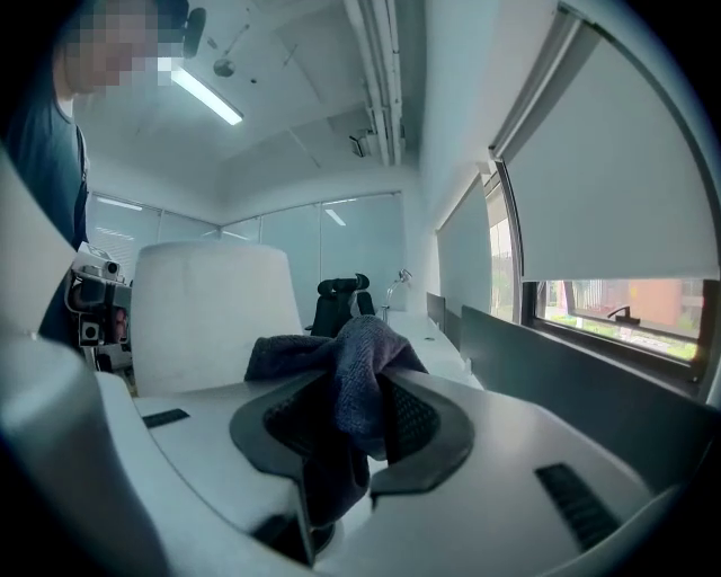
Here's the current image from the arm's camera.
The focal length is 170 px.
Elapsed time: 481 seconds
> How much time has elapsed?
481 seconds have elapsed.
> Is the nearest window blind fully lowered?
No, only partly lowered
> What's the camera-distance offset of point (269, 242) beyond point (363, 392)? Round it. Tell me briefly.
Around 2.6 m deeper.
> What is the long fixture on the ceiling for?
Lighting the room
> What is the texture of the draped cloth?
Fuzzy, like terry towelling
